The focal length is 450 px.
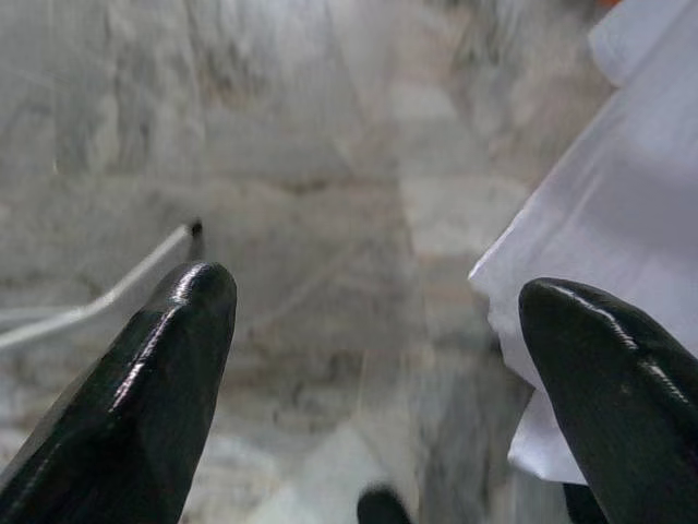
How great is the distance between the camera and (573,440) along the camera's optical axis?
8.1cm

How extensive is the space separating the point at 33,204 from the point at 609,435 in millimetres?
1003

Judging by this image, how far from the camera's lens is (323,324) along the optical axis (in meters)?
0.689

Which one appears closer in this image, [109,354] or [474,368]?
[109,354]

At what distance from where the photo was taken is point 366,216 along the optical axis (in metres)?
0.757

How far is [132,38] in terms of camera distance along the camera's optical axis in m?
0.923

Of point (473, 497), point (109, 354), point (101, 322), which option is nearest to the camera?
point (109, 354)

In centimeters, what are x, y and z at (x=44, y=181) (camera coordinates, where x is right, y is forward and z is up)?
(-59.0, 83.7, 15.4)

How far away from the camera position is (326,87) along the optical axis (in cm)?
84.5

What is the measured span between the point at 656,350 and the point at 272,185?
0.768m

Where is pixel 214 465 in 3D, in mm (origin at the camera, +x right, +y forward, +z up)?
(-198, 631, -295)

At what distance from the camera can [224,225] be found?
0.777 m

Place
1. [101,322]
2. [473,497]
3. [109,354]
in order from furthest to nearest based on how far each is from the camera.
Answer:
[101,322]
[473,497]
[109,354]

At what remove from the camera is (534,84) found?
0.813 metres

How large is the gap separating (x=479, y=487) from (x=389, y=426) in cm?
14.5

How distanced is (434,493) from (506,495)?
9.8 cm

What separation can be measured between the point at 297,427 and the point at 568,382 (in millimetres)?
612

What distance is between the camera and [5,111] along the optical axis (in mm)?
891

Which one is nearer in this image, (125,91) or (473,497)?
(473,497)

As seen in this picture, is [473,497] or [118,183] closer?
[473,497]

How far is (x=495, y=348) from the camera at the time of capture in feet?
2.161

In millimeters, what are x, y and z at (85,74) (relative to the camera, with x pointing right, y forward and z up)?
(-550, 902, 389)

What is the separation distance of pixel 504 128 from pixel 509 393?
0.465 m
